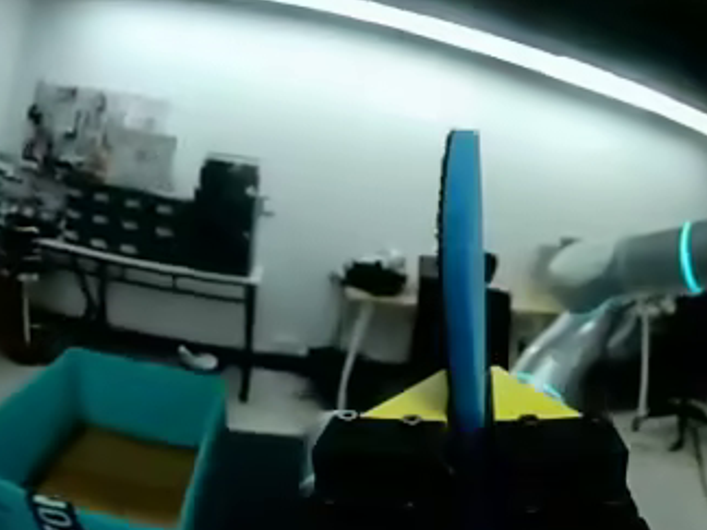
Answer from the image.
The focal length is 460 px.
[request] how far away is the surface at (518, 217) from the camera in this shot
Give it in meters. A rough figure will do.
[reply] Maybe 3.31 meters.
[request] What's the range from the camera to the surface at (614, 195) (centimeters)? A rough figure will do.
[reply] About 345 centimeters from the camera.
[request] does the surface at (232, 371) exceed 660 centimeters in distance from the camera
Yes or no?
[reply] No.
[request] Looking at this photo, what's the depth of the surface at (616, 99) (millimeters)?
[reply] About 3404 millimeters.
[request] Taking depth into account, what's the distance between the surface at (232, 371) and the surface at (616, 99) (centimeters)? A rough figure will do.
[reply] Best guess: 386 centimeters.
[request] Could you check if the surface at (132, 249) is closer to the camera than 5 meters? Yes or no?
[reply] Yes.
